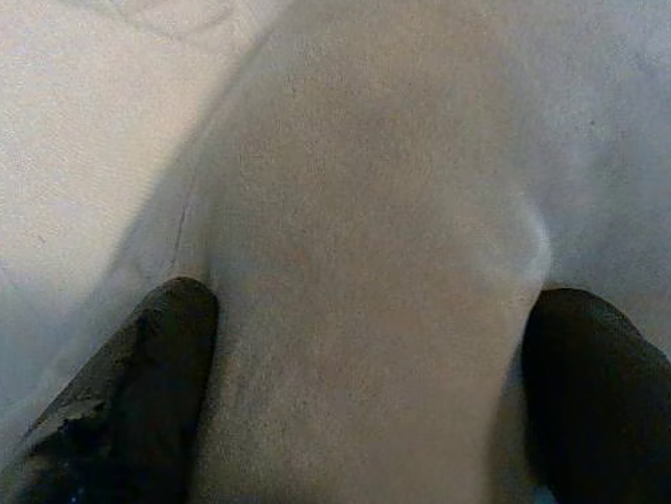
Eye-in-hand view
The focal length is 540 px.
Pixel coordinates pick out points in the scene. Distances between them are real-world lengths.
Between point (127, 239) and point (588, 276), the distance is 0.094 m.
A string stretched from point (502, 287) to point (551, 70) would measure 0.039 m.
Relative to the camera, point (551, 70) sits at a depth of 0.095 m.
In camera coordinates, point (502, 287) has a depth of 0.088 m.
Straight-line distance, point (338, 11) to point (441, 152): 0.041 m.
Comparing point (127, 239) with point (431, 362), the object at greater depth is point (127, 239).
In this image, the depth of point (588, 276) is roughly 0.097 m.
